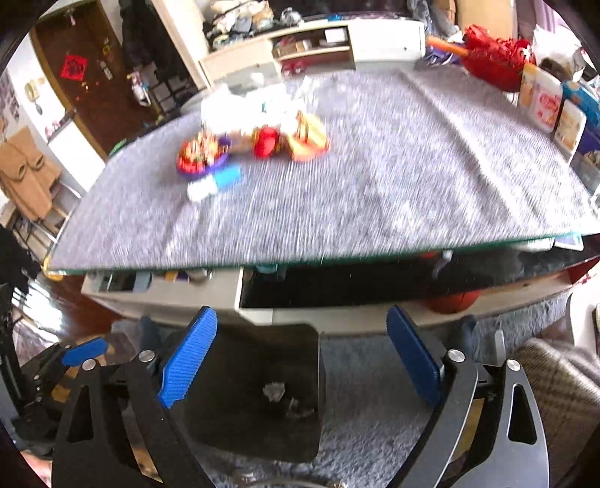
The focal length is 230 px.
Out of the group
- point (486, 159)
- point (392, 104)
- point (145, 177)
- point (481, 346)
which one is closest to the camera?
point (486, 159)

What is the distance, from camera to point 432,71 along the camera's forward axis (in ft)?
0.995

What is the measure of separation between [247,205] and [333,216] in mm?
78

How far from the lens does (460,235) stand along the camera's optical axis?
0.441 ft

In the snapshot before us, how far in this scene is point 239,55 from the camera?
108.5cm

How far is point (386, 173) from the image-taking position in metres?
0.180

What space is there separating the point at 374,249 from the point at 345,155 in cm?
10.8

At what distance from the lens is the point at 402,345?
0.088 meters

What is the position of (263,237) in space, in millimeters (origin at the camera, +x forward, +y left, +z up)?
(173, 27, 7)

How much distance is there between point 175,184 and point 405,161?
0.264m

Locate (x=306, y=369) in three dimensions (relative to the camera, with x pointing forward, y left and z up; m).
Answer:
(0.435, -0.015, -0.254)

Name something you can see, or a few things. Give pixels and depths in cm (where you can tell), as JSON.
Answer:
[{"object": "grey mat", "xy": [394, 169], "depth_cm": 18.1}, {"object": "crumpled white paper", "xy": [275, 391], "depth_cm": 42.1}, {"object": "dark grey bin", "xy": [259, 345]}, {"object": "purple bowl", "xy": [201, 155], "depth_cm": 21.7}, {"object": "clear plastic wrapper", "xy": [299, 407]}, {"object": "red basket", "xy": [495, 62]}]

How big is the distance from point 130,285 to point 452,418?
1.739 ft

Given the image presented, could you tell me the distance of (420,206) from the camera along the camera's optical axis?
0.155m

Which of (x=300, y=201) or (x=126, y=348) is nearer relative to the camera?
(x=300, y=201)

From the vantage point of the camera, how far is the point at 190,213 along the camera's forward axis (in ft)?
0.702

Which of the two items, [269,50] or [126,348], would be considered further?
[269,50]

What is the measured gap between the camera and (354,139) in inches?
8.53
